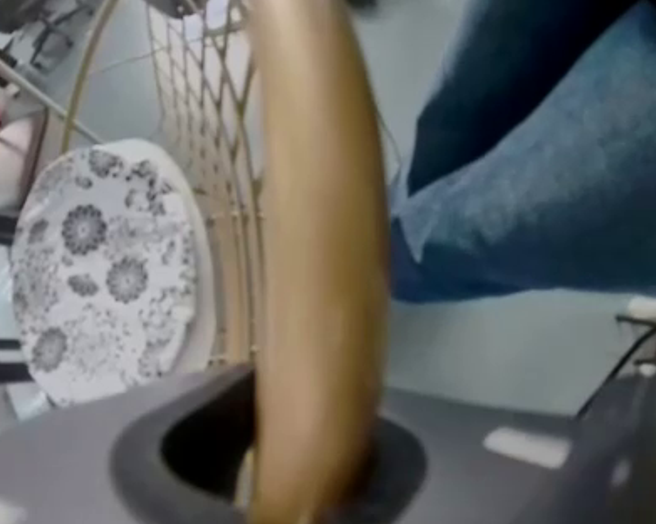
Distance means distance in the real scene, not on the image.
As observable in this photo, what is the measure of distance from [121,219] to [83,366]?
0.714ft

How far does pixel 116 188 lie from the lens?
0.264 meters

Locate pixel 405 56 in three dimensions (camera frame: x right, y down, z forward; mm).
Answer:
(365, -818, 864)

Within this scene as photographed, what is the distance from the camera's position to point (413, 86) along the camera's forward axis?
861 mm

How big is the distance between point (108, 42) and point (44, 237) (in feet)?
5.134

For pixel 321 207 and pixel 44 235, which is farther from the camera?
pixel 44 235

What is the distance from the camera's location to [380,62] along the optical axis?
2.797ft

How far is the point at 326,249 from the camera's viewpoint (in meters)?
0.074

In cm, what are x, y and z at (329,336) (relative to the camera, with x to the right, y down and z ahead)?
(0.1, 2.2, 7.6)

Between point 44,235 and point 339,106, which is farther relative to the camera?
point 44,235

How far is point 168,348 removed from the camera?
24.2 cm

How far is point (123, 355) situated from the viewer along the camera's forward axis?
0.229 m

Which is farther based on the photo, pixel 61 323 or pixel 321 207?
pixel 61 323

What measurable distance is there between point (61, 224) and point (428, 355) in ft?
3.603

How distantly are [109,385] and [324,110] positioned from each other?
0.346 metres

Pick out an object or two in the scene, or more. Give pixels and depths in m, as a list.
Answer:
- cushion [104,272]: 0.274 m

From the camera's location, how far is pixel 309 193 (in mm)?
72

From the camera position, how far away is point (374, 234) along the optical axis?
3.11 inches
